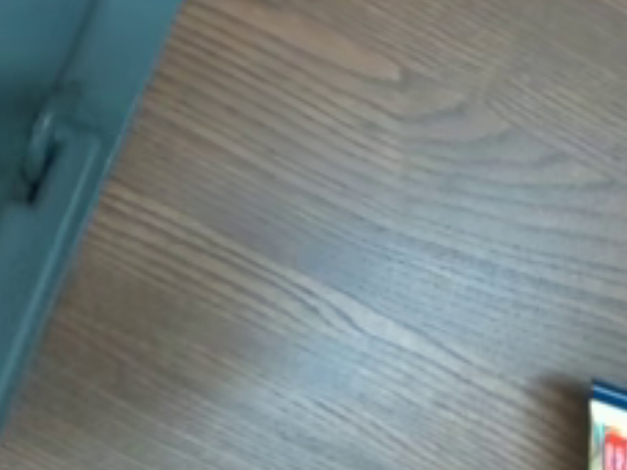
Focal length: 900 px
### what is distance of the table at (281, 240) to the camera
It's 46.7 cm away.

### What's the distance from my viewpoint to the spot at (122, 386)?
Looks like 45.5 cm.

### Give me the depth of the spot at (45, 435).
It's roughly 45.0 cm from the lens.

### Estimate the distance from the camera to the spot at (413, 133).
The camera is 47.8 cm from the spot at (413, 133).

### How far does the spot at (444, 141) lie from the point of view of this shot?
Somewhere near 48.0 cm.

